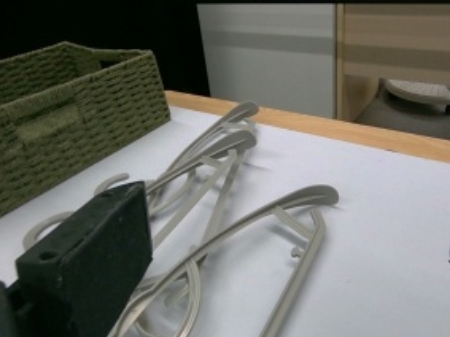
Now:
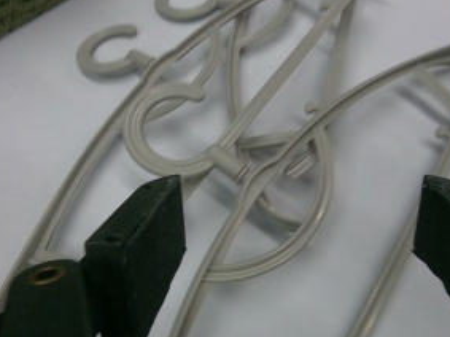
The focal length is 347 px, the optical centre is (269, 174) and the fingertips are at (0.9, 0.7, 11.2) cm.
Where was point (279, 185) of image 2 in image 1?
[163, 314]
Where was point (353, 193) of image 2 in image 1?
[225, 312]
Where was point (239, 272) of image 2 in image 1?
out of view
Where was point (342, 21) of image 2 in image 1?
[226, 183]
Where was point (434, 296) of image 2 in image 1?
out of view
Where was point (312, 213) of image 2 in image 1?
[179, 331]
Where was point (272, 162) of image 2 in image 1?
[149, 292]
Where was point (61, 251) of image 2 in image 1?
out of view
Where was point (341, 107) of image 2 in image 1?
[213, 243]
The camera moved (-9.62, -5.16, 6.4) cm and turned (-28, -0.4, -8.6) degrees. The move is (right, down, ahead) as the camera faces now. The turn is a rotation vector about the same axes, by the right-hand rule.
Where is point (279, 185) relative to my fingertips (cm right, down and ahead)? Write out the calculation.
In image 1: (163, 314)
Lens distortion: small
Corrected for the turn = (163, 314) rotated by (28, 0.4, 8.6) degrees = (166, 122)
Parallax in x = 166 - 279 = -113 px
Pixels from centre = 166 - 269 = -103 px
Depth = (focal length * move right - pixels from centre * move ahead) / parallax = (347 * (-9.62) - (-103) * 6.4) / (-113) = (-3338.14 - (-659.2)) / (-113) = -2678.94 / (-113) = 23.7 cm
Right of the camera = (x - centre x) * depth / focal length = (279 - 269) * 23.7 / 347 = 0.7 cm
Down from the camera = (y - centre y) * depth / focal length = (185 - 174) * 23.7 / 347 = 0.8 cm
From the fingertips = (right, down, depth) - fingertips = (0.7, 0.8, 23.7) - (0.9, 0.7, 11.2) = (-0.2, 0.1, 12.5) cm
Would the fingertips close on that exact spot? no
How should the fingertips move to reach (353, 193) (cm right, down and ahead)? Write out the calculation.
In image 1: (225, 312)
Lens distortion: small
Corrected for the turn = (225, 312) rotated by (28, 0.4, 8.6) degrees = (224, 129)
Parallax in x = 224 - 353 = -129 px
Pixels from centre = 224 - 269 = -45 px
Depth = (focal length * move right - pixels from centre * move ahead) / parallax = (347 * (-9.62) - (-45) * 6.4) / (-129) = (-3338.14 - (-288)) / (-129) = -3050.14 / (-129) = 23.6 cm
Right of the camera = (x - centre x) * depth / focal length = (353 - 269) * 23.6 / 347 = 5.7 cm
Down from the camera = (y - centre y) * depth / focal length = (193 - 174) * 23.6 / 347 = 1.3 cm
From the fingertips = (right, down, depth) - fingertips = (5.7, 1.3, 23.6) - (0.9, 0.7, 11.2) = (4.8, 0.6, 12.4) cm
Would the fingertips close on that exact spot? no
